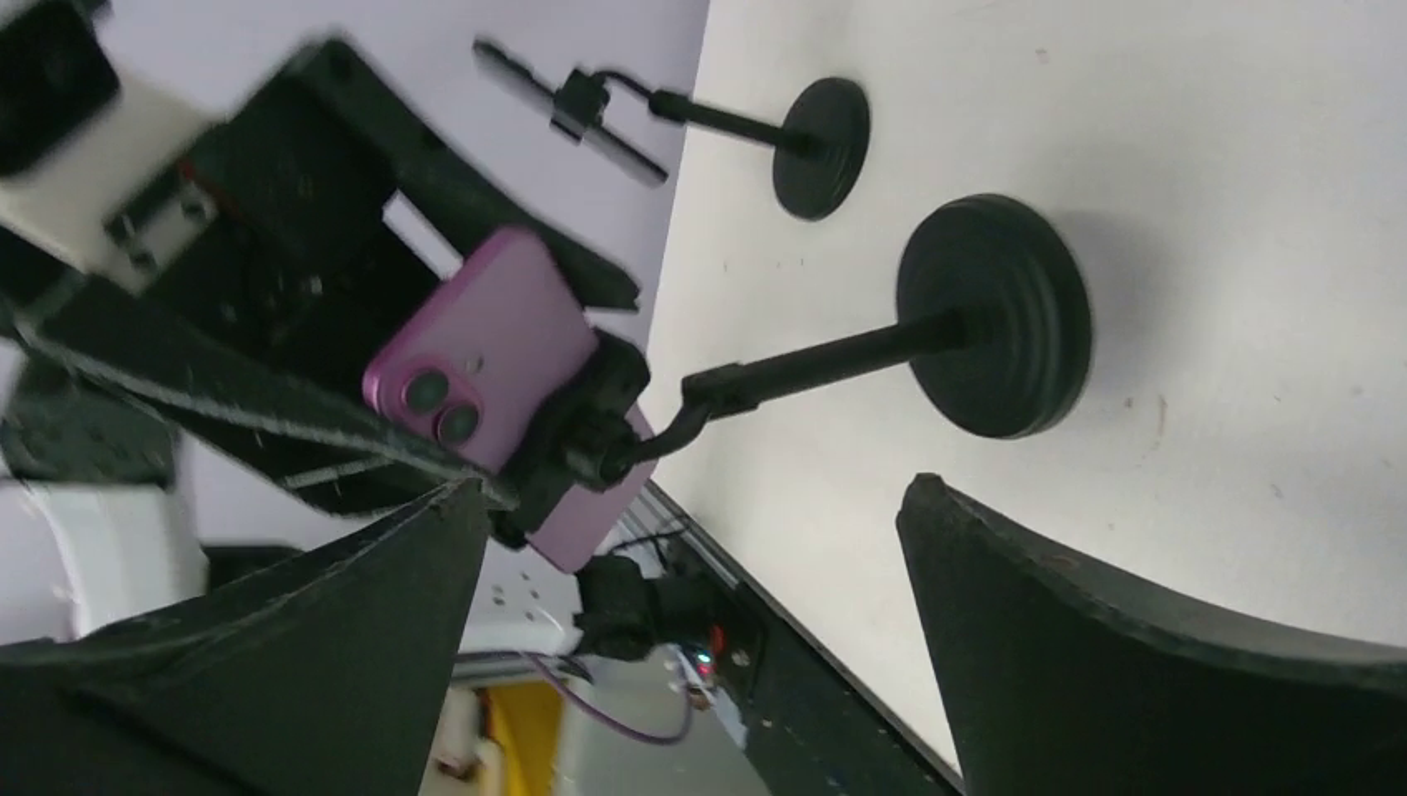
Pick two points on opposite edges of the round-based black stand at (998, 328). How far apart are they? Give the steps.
Actual size ≈ 10.5 cm
Opposite edges: (964, 200), (1026, 434)
Apparent size = √((1026 − 964)² + (434 − 200)²) = 242 px
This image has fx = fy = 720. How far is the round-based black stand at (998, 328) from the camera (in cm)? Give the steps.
Depth = focal length × actual size ÷ apparent size = 720 × 10.5 ÷ 242 = 31.2 cm
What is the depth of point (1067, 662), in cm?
8.5
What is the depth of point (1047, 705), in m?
0.090
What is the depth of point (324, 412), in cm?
19.2
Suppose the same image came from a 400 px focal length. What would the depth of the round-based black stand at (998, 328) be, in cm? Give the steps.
Depth = focal length × actual size ÷ apparent size = 400 × 10.5 ÷ 242 = 17.4 cm
